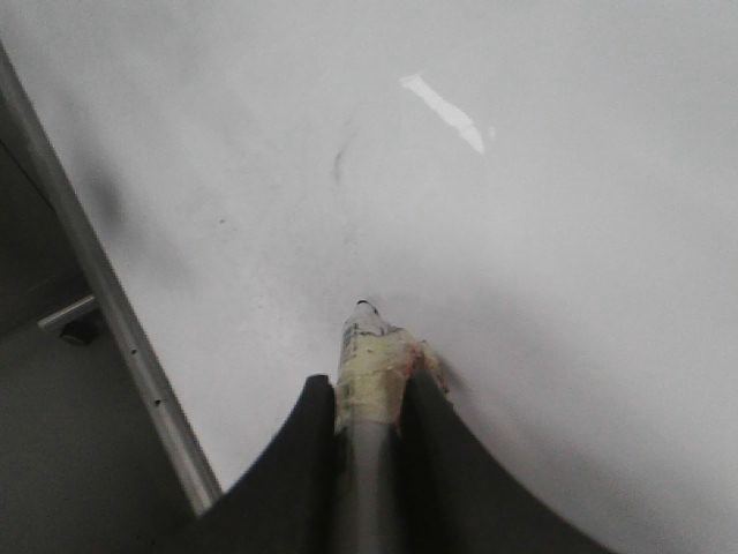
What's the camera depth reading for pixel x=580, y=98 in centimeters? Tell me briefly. Looks like 17.1 centimetres.
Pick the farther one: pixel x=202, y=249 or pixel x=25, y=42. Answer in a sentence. It would be pixel x=25, y=42.
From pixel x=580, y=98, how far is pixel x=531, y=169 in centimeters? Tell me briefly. Estimated: 2.4 centimetres.
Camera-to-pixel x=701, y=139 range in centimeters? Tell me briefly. 15.1 centimetres or so.
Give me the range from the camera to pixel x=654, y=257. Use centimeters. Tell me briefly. Estimated at 15.7 centimetres.
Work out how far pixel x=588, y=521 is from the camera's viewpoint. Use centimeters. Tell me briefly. Estimated at 16.4 centimetres.
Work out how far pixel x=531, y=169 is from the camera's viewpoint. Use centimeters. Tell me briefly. Maybe 17.9 centimetres.
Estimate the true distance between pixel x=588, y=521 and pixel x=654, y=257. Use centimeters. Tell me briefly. Somewhere around 7.7 centimetres.
